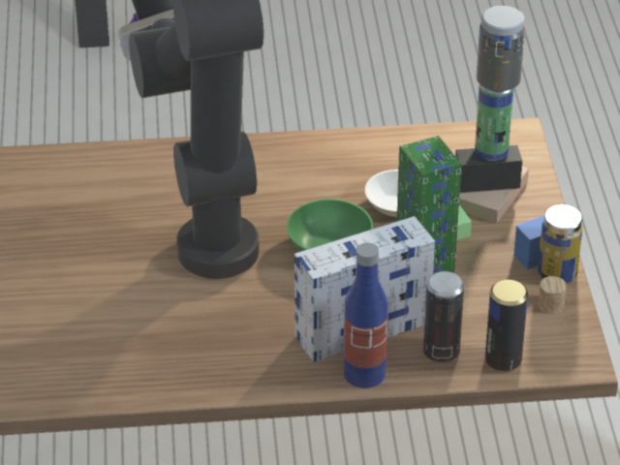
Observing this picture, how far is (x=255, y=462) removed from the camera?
12.878 feet

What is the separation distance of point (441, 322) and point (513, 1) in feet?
8.437

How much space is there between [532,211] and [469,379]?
0.394m

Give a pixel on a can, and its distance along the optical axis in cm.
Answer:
[506, 325], 274.5 cm

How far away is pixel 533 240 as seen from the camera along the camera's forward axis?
115.89 inches

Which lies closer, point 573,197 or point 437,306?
point 437,306

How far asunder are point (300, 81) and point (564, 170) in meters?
0.719

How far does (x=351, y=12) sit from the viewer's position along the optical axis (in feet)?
16.945

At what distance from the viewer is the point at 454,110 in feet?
15.847

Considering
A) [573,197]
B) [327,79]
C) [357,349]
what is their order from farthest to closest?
[327,79], [573,197], [357,349]

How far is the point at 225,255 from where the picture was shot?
2.949 metres

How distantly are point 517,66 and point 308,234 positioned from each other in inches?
16.19

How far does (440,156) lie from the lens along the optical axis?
9.347 ft

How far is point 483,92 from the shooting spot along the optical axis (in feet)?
9.744

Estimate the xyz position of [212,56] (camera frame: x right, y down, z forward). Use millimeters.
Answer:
(-132, -238, 2667)

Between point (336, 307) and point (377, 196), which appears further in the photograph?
point (377, 196)

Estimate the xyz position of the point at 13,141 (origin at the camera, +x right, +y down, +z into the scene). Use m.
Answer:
(-0.713, -0.217, 4.735)

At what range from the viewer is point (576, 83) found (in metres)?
4.917
